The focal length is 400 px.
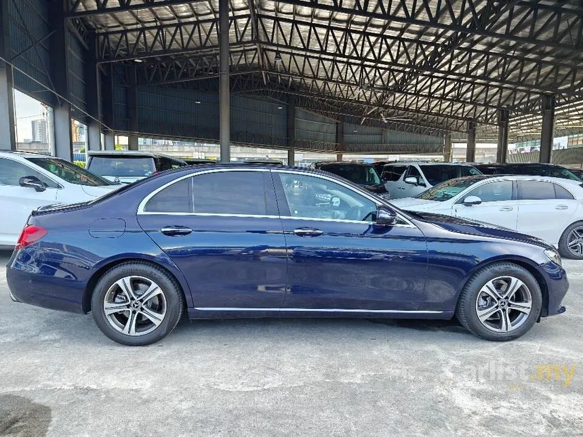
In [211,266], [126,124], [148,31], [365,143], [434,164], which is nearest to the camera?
[211,266]

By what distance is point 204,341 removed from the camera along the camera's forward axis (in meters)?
3.62

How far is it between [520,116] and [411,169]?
3368cm

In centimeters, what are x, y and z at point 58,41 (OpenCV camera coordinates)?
(-1028, -781, 1775)

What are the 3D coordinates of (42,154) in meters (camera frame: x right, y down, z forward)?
(-4.53, -1.16, 7.31)

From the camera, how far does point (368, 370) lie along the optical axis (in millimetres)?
3139

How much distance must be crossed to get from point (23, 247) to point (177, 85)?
114 feet

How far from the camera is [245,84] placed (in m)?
36.0

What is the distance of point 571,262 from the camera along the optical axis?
6.85 metres

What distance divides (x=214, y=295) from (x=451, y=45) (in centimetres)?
1986

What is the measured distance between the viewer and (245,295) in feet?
11.5

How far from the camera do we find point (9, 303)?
4.53 metres

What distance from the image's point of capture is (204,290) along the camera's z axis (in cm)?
347

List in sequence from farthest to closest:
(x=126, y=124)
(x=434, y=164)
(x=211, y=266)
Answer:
(x=126, y=124)
(x=434, y=164)
(x=211, y=266)

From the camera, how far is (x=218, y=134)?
3972 cm

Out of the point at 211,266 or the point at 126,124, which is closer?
the point at 211,266

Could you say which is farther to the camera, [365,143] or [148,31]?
[365,143]

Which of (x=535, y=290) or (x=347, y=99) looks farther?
(x=347, y=99)

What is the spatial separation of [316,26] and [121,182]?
50.2ft

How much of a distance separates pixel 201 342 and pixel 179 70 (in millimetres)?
31933

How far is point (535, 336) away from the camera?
382cm

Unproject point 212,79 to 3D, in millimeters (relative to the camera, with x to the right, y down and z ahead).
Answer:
(-7276, -12804, 37031)

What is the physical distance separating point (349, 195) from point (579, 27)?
683 inches
